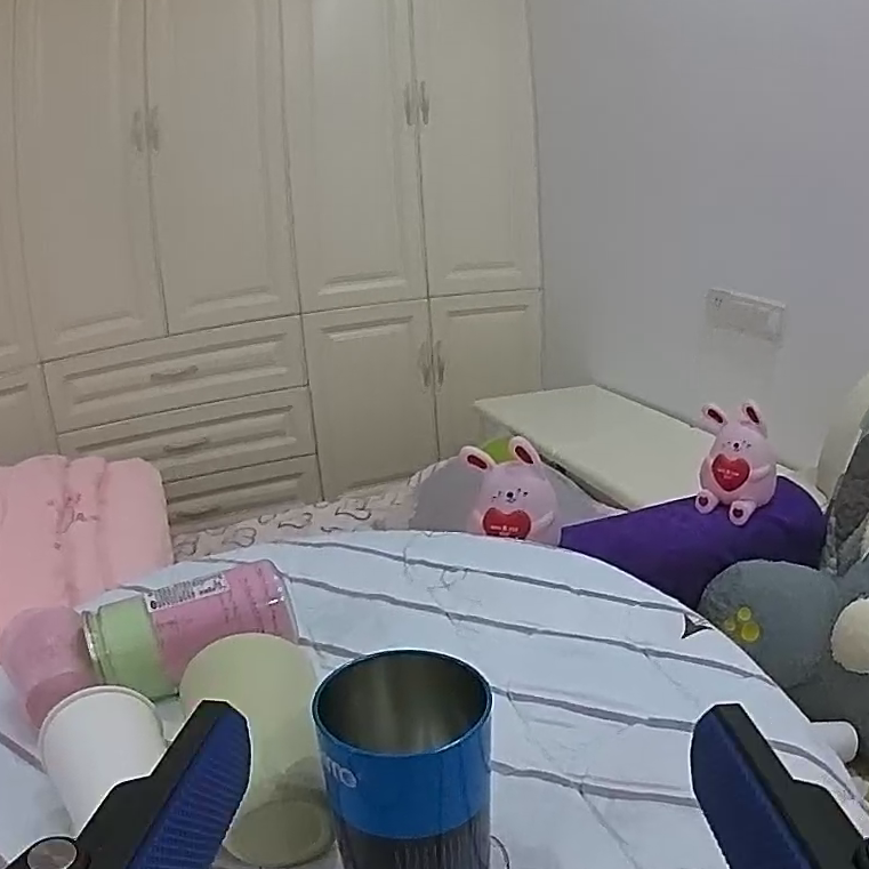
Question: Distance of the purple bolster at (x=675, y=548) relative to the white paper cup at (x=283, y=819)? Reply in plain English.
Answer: It comes to 28.3 inches.

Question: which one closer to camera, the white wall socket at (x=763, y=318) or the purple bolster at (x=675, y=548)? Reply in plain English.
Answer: I'd say the purple bolster.

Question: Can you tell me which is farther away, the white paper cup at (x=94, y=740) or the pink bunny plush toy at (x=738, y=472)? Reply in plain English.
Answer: The pink bunny plush toy sits farther back.

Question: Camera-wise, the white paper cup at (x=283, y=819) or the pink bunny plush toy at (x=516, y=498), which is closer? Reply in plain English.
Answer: That's the white paper cup.

